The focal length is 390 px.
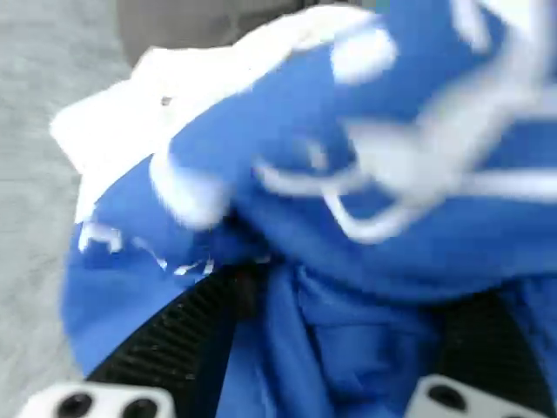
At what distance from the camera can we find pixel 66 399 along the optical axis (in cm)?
7.2

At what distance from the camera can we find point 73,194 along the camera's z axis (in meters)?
0.18

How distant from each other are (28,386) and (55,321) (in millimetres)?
36

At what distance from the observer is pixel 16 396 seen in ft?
0.63

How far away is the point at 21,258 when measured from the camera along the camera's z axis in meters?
0.19

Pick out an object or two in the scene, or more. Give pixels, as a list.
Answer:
- blue shirt (392, 174)
- white shirt (175, 97)

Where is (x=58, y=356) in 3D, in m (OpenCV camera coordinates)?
(-0.101, 0.073, 0.191)

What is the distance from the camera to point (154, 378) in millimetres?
83

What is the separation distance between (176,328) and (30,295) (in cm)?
13.0

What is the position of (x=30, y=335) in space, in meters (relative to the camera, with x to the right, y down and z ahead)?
(-0.114, 0.063, 0.190)

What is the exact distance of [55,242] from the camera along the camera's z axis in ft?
0.61

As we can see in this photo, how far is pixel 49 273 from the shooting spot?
7.37 inches

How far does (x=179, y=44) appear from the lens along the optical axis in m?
0.18
